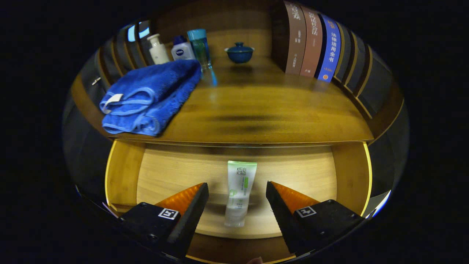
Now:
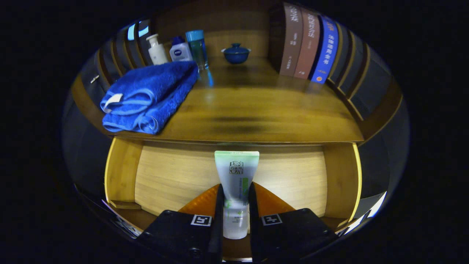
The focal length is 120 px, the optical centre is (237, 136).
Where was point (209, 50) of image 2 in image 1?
[212, 50]
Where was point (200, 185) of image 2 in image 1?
hidden
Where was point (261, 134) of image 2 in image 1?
[271, 134]
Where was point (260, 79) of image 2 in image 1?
[266, 77]
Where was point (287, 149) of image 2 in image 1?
[295, 150]
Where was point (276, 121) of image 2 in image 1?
[285, 120]
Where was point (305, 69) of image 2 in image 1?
[311, 67]
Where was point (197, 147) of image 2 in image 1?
[202, 150]
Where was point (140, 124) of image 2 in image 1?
[139, 125]
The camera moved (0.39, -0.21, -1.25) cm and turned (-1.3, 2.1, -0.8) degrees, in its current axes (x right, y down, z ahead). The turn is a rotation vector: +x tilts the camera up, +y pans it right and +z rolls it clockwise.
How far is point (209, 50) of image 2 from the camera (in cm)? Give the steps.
In image 1: (212, 50)
Lens distortion: too large to triangulate
Depth by eye ≈ 29.0 cm
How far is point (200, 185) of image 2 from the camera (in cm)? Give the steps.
In image 1: hidden, so can't triangulate
Depth by eye ≈ 20.6 cm
